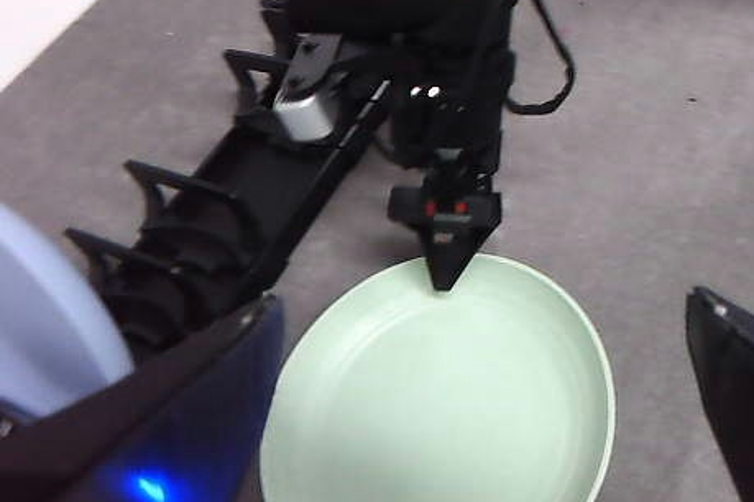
tool tip to the blue plate at column 22, row 302 along axis: 10.5 in.
end effector tip to the green plate at column 437, row 428 distance: 12.7 in.
end effector lateral offset to the blue plate at column 22, row 302: Left by 10.6 in.
the plate rack at column 235, row 204 distance (gripper tips): 15.4 in.
